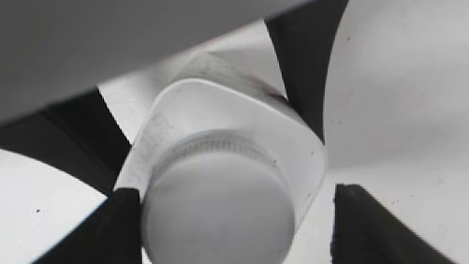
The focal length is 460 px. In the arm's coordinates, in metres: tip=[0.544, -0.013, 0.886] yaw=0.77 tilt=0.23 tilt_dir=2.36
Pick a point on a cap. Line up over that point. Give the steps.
Cap: at (218, 212)
Where the gripper would land: (239, 221)
Offset right in the image ~ -0.006 m
Offset up in the image ~ 0.006 m
Image right, in the arm's axes = (cos(yaw), sin(yaw)) = (cos(0.77), sin(0.77)) = (0.718, 0.696)
Image up, in the arm's axes = (-sin(yaw), cos(yaw)) = (-0.696, 0.718)
Move = offset right * image right + offset up * image up = -0.006 * (0.718, 0.696) + 0.006 * (-0.696, 0.718) = (-0.008, 0.000) m
Target = tip + move = (0.544, -0.013) + (-0.008, 0.000) = (0.536, -0.013) m
Distance to move = sqrt((-0.008)**2 + 0.000**2) = 0.008 m
Lined up to begin with (within 0.02 m)? 0.008 < 0.02, so yes
